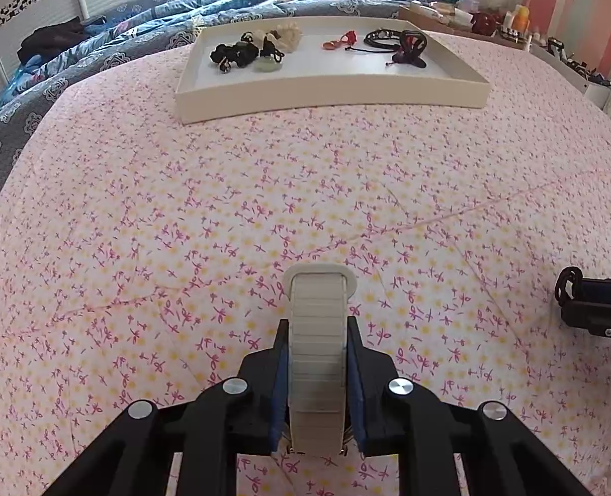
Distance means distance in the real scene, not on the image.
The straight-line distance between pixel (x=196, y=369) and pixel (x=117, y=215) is five inches.
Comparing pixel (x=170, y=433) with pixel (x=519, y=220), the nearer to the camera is pixel (x=170, y=433).
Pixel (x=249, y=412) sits three inches from the camera.
